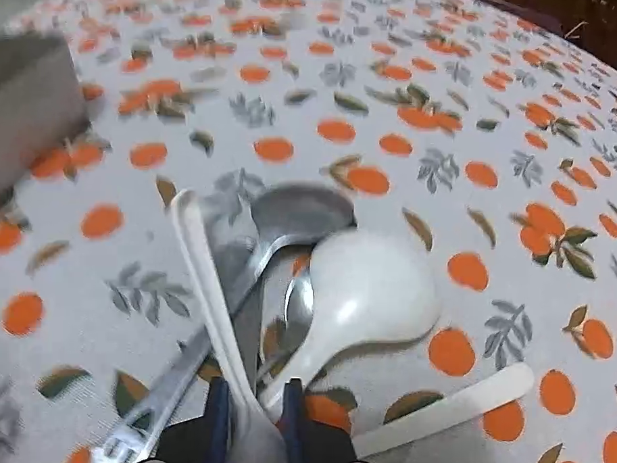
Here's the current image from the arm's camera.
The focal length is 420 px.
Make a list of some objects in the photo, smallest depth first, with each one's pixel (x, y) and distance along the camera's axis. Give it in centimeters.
- white serving spoon: [509, 384], 14.0 cm
- white serving spoon: [368, 286], 14.3 cm
- metal spoon: [297, 310], 15.5 cm
- purple cushion: [550, 23], 67.9 cm

